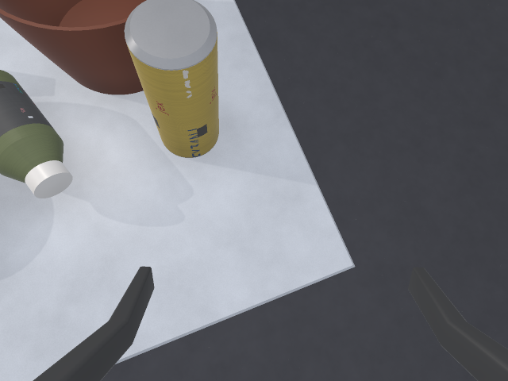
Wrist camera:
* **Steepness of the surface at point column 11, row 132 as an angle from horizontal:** 5 degrees
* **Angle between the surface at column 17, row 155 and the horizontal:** 33 degrees
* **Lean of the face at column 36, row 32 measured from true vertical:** 9 degrees
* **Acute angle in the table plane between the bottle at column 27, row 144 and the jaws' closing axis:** 49 degrees
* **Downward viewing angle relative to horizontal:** 71 degrees
